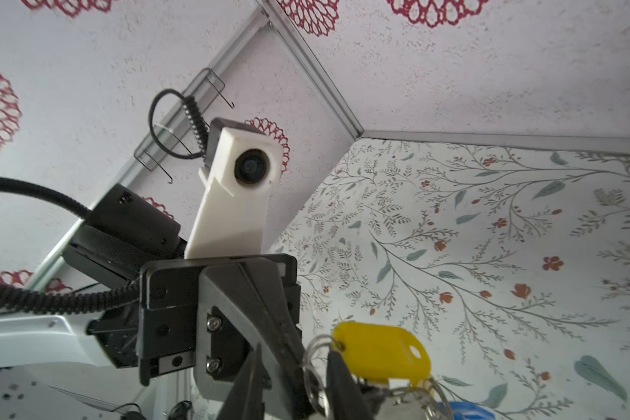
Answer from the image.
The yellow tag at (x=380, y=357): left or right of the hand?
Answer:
right
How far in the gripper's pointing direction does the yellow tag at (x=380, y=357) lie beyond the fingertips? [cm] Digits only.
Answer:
0.6
